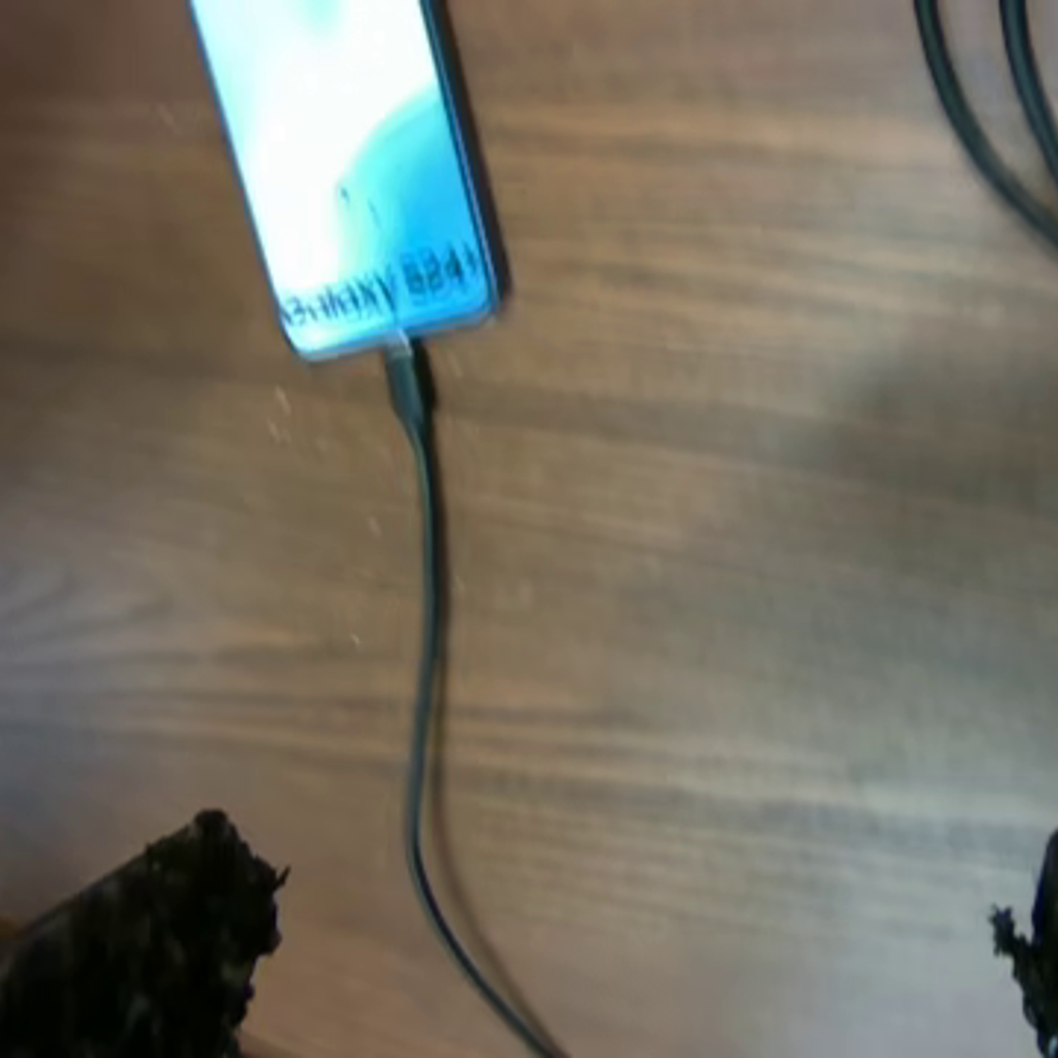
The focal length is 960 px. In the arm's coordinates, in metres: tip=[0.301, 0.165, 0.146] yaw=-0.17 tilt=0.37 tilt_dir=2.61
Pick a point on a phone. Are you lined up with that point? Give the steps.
Phone: at (330, 69)
Where the gripper would land: (878, 493)
Offset right in the image ~ -0.147 m
Offset up in the image ~ 0.102 m
Image right, in the arm's axes = (cos(yaw), sin(yaw)) = (cos(-0.17), sin(-0.17)) = (0.986, -0.169)
Image up, in the arm's axes = (-sin(yaw), cos(yaw)) = (0.169, 0.986)
Move = offset right * image right + offset up * image up = -0.147 * (0.986, -0.169) + 0.102 * (0.169, 0.986) = (-0.128, 0.125) m
Goal = tip + move = (0.301, 0.165) + (-0.128, 0.125) = (0.173, 0.290) m
Distance to move = sqrt((-0.128)**2 + 0.125**2) = 0.179 m
Lined up (within 0.02 m)? 0.179 >= 0.02, so no
